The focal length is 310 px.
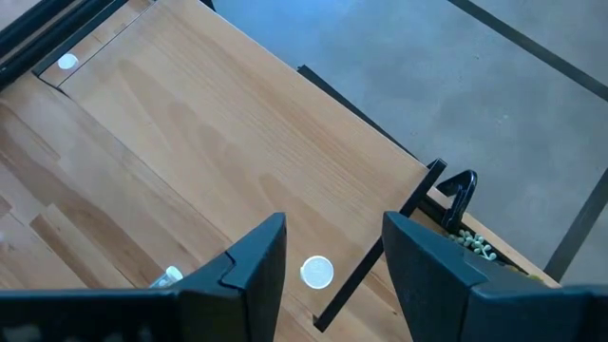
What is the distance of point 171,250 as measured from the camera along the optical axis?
0.455 m

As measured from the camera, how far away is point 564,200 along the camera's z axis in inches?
52.11

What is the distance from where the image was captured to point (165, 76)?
1.190ft

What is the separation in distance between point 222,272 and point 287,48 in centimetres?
152.7

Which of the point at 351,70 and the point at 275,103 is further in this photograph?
the point at 351,70

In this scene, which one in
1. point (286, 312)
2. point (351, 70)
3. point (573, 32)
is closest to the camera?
point (286, 312)

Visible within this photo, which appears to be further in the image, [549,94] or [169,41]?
[549,94]

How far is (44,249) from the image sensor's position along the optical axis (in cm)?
45.0

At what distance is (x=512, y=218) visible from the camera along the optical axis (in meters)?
1.293

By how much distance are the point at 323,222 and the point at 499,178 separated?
51.08 inches

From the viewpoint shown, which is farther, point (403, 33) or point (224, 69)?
point (403, 33)

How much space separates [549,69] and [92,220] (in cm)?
191.3

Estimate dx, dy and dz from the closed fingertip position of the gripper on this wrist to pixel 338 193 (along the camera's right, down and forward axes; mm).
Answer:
(21, 6, 225)

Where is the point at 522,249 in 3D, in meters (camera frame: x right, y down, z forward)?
(0.878, 0.325, 1.260)

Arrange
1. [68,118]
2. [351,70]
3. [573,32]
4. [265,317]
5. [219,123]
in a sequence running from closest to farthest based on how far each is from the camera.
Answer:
[265,317] < [219,123] < [68,118] < [351,70] < [573,32]

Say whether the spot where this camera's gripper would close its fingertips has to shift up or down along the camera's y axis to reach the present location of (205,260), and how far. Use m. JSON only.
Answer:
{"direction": "down", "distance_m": 0.115}

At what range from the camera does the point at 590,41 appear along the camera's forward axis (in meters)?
1.550

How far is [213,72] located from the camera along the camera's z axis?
0.366 meters

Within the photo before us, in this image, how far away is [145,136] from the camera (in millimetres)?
344

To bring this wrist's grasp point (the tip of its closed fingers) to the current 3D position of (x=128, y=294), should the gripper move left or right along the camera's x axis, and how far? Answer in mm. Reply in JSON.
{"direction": "left", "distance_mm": 31}

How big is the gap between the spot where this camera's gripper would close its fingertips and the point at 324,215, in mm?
220

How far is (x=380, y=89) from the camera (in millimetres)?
1424

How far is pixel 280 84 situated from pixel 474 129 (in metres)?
1.293

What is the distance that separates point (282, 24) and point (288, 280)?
145.1 centimetres

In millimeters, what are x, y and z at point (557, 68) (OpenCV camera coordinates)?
(1217, -503, 1495)

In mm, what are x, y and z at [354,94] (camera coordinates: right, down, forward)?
(206, -352, 1413)

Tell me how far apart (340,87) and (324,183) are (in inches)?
45.79
